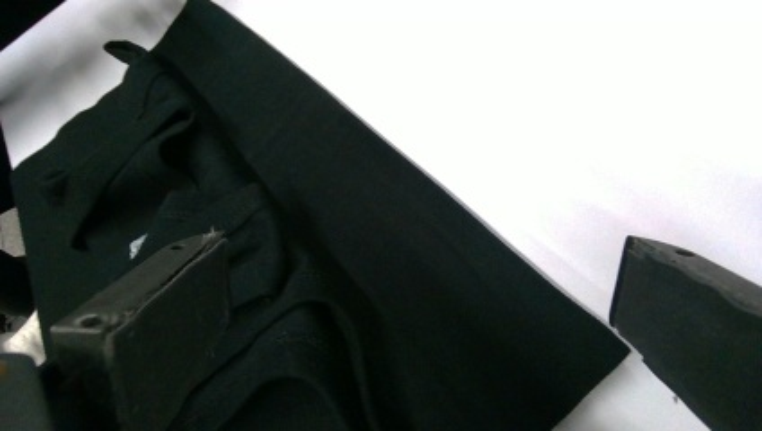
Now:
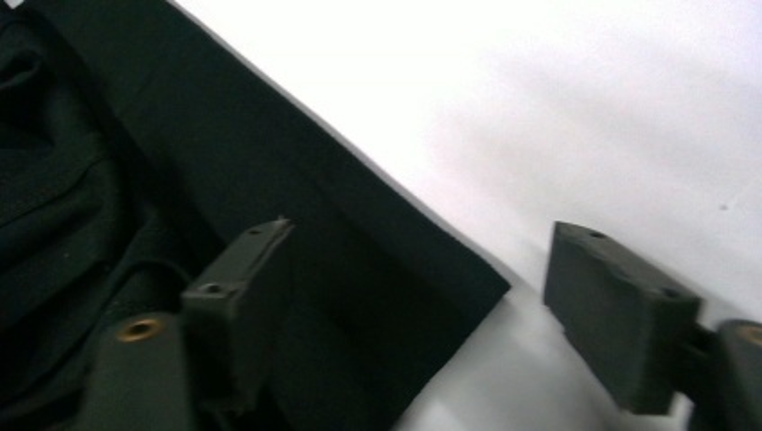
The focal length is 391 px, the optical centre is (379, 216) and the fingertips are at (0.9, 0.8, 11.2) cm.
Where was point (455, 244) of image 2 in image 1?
[577, 308]
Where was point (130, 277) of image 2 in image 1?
[291, 311]
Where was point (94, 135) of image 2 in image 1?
[256, 186]
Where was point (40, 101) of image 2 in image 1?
[190, 146]
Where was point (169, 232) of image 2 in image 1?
[321, 275]
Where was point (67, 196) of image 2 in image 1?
[233, 235]
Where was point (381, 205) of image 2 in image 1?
[509, 268]
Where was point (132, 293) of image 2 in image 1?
[297, 325]
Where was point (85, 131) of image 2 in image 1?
[245, 181]
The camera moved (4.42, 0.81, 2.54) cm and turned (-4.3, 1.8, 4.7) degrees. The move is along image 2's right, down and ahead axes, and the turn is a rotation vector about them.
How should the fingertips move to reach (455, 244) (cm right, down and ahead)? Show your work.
In image 1: (577, 308)
Lens distortion: small
Corrected for the turn = (577, 308) rotated by (4.3, -1.8, -4.7) degrees = (565, 261)
Parallax in x = 565 - 455 = 110 px
Pixels from centre = 565 - 379 = 186 px
Depth = (focal length * move right - pixels from centre * move ahead) / parallax = (391 * 4.42 - 186 * 2.54) / 110 = (1728.22 - 472.44) / 110 = 1255.78 / 110 = 11.4 cm
Right of the camera = (x - centre x) * depth / focal length = (455 - 379) * 11.4 / 391 = 2.2 cm
Down from the camera = (y - centre y) * depth / focal length = (244 - 216) * 11.4 / 391 = 0.8 cm
Offset = (right, down, depth) - fingertips = (2.2, 0.8, 11.4) - (0.9, 0.8, 11.2) = (1.3, 0.0, 0.2) cm
Would the fingertips close on that exact spot? yes
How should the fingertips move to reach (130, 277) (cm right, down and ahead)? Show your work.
In image 1: (291, 311)
Lens distortion: small
Corrected for the turn = (291, 311) rotated by (4.3, -1.8, -4.7) degrees = (286, 288)
Parallax in x = 286 - 130 = 156 px
Pixels from centre = 286 - 379 = -93 px
Depth = (focal length * move right - pixels from centre * move ahead) / parallax = (391 * 4.42 - (-93) * 2.54) / 156 = (1728.22 - (-236.22)) / 156 = 1964.44 / 156 = 12.6 cm
Right of the camera = (x - centre x) * depth / focal length = (130 - 379) * 12.6 / 391 = -8.0 cm
Down from the camera = (y - centre y) * depth / focal length = (277 - 216) * 12.6 / 391 = 2.0 cm
Offset = (right, down, depth) - fingertips = (-8.0, 2.0, 12.6) - (0.9, 0.8, 11.2) = (-8.9, 1.2, 1.4) cm
Would the fingertips close on that exact spot? no
